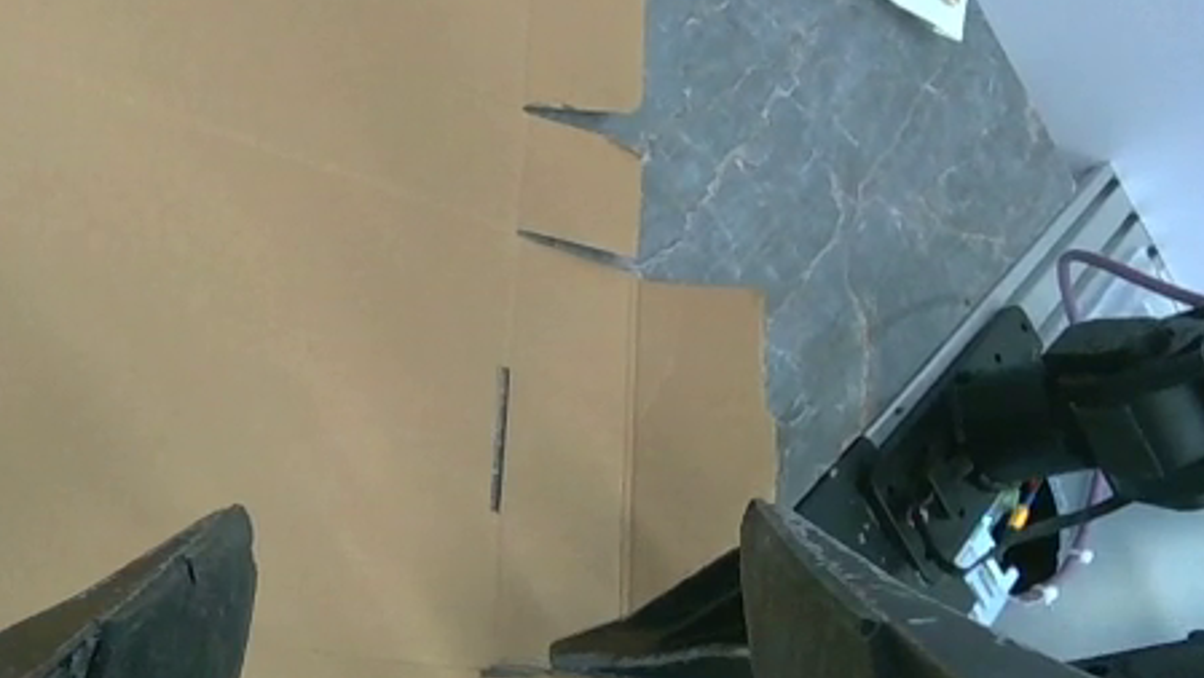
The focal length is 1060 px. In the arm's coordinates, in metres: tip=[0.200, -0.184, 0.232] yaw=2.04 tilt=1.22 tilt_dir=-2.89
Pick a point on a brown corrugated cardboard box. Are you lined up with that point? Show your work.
Brown corrugated cardboard box: at (154, 143)
Spot straight below the gripper: (137, 628)
Error right in the picture ≈ -0.012 m
Error up in the picture ≈ 0.167 m
Picture right, in the arm's axes = (cos(yaw), sin(yaw)) = (cos(2.04), sin(2.04)) = (-0.452, 0.892)
Picture up, in the arm's axes = (-sin(yaw), cos(yaw)) = (-0.892, -0.452)
Move = error right · picture right + error up · picture up = -0.012 · (-0.452, 0.892) + 0.167 · (-0.892, -0.452) = (-0.144, -0.086) m
New position = tip + move = (0.200, -0.184) + (-0.144, -0.086) = (0.056, -0.270) m
Length of the move = √((-0.144)² + (-0.086)²) = 0.168 m
Lined up (within 0.02 m)? 0.168 ≥ 0.02, so no
